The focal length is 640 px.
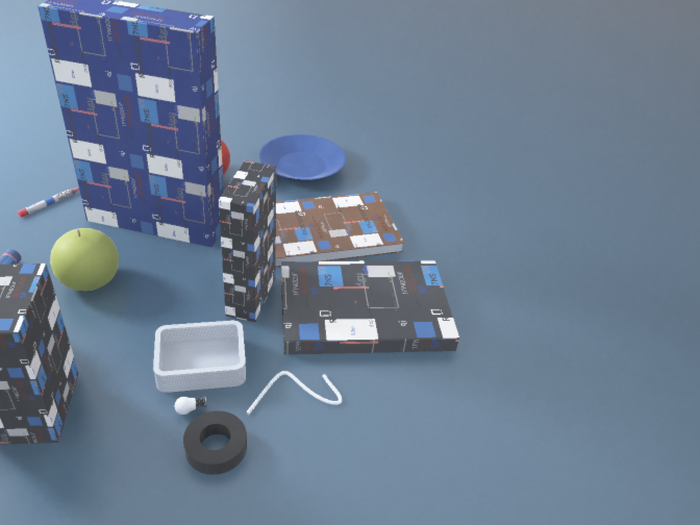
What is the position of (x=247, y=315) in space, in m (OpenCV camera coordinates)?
(-0.130, 0.067, 0.811)

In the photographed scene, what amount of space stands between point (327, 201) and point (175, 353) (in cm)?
36.2

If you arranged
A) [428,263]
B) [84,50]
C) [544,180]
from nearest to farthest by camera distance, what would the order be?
[84,50], [428,263], [544,180]

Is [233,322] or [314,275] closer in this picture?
[233,322]

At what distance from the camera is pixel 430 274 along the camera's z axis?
0.882 meters

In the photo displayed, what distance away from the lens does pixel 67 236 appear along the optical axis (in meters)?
0.800

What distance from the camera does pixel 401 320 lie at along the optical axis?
2.656 feet

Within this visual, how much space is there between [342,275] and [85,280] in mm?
328

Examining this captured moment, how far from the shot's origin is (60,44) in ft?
2.520

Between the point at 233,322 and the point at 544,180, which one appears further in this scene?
the point at 544,180

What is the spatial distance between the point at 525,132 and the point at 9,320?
3.298 ft

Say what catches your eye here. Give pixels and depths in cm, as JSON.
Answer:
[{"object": "book", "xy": [334, 228], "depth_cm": 95.3}, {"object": "box", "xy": [140, 114], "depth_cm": 80.6}]

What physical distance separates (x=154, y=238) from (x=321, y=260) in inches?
9.70

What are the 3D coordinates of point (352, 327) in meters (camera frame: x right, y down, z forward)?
(0.003, 0.081, 0.793)

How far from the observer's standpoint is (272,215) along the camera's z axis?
0.794 meters

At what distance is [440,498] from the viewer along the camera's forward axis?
2.142ft

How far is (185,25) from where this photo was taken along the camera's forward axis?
28.81 inches

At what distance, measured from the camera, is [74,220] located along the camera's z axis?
0.945m
